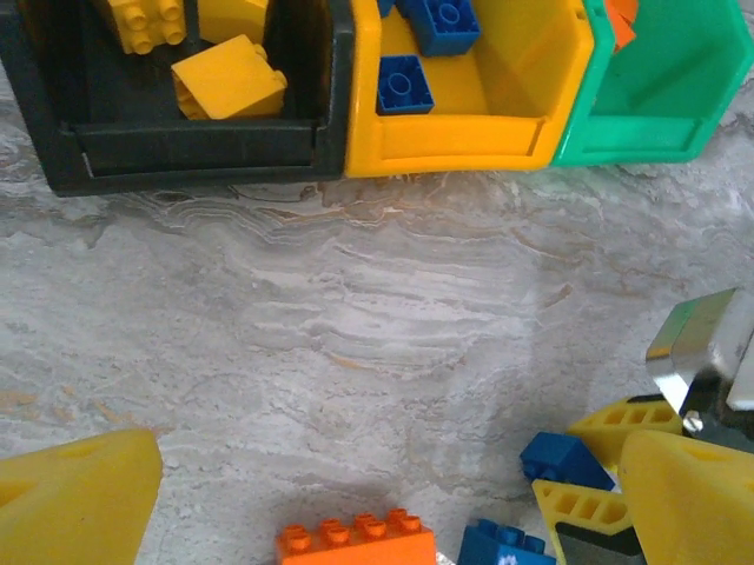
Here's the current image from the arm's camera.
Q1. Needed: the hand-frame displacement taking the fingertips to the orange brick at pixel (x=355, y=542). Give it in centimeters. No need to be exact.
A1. left 1 cm, then down 11 cm, then forward 6 cm

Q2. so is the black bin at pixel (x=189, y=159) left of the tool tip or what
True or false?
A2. true

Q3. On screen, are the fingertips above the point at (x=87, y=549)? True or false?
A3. true

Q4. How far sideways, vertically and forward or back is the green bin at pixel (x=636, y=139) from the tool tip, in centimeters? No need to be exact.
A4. right 15 cm, then up 3 cm, then forward 22 cm

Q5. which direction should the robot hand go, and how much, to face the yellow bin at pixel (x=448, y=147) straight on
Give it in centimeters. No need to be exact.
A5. right 3 cm, then up 3 cm

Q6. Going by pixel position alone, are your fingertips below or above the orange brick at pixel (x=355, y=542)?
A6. above

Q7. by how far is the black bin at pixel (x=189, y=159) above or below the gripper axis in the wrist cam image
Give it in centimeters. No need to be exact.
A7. up 4 cm

